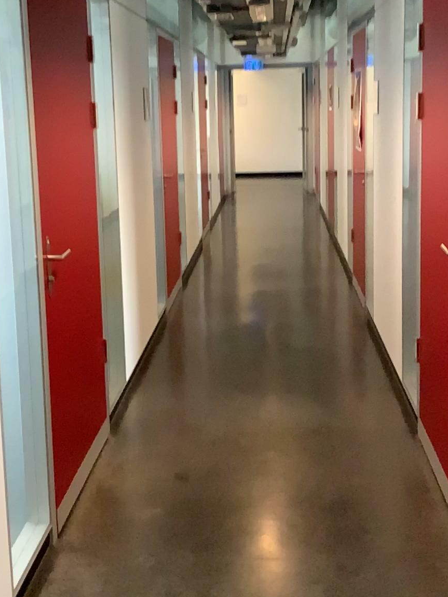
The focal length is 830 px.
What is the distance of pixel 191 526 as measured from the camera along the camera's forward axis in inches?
129

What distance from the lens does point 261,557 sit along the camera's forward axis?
120 inches

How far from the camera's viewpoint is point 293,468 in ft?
12.3

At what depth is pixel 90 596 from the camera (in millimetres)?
2848

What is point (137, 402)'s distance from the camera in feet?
15.2

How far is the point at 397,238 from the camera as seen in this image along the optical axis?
4.37 metres

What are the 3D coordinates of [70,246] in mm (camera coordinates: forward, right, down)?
(3327, -616, -210)

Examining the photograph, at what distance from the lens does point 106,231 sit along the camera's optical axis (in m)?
4.06

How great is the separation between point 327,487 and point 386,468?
0.32 meters

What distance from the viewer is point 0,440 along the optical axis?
2.68 metres

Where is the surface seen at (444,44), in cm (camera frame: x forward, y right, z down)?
(305, 83, -95)

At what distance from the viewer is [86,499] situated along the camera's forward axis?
3.48 meters

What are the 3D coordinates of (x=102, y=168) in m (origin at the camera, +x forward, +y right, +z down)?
(3.99, -0.59, -0.63)

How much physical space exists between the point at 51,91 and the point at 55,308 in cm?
83
